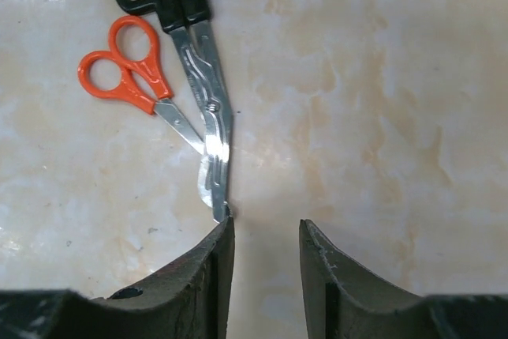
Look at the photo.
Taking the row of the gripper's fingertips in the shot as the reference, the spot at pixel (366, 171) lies above it.
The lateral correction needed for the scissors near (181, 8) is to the left.
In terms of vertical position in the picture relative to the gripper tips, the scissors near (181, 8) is further up.
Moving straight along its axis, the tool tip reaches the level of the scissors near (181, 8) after 0.094 m.
